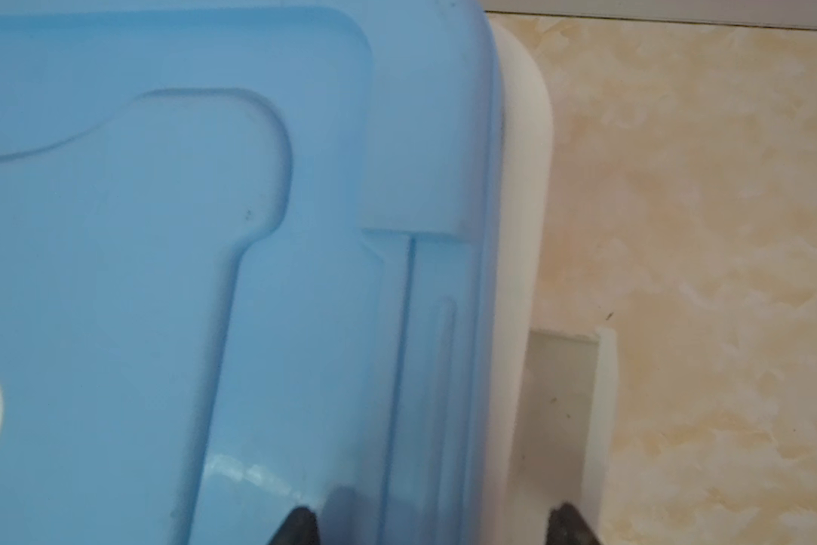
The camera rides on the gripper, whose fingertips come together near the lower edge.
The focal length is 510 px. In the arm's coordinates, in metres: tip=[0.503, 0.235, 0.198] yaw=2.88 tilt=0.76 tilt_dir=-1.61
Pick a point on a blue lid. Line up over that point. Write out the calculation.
Blue lid: pixel (130, 177)
Going straight down, the gripper lands at: (429, 531)
Offset right in the picture ≈ -0.079 m
Offset up in the picture ≈ 0.075 m
Picture right, in the arm's axes = (cos(yaw), sin(yaw)) = (cos(2.88), sin(2.88)) = (-0.966, 0.259)
Picture up, in the arm's axes = (-sin(yaw), cos(yaw)) = (-0.259, -0.966)
Move = offset right × picture right + offset up × picture up = -0.079 × (-0.966, 0.259) + 0.075 × (-0.259, -0.966) = (0.057, -0.093) m
New position = tip + move = (0.503, 0.235) + (0.057, -0.093) = (0.560, 0.142) m
Distance to move = √(0.057² + (-0.093)²) = 0.109 m
Already lined up (within 0.02 m)? 0.109 ≥ 0.02, so no
